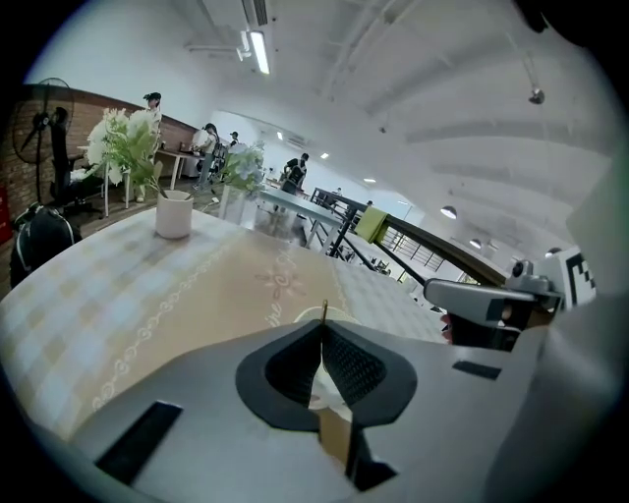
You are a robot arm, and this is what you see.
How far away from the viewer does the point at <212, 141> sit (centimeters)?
226.6 centimeters.
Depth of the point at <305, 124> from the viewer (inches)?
113.1 inches.
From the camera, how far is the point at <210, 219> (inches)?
13.8 inches.
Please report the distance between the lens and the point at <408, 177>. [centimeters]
356.2 centimeters.
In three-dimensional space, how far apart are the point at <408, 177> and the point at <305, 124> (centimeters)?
308.4 centimeters.
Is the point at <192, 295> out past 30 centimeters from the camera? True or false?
False.
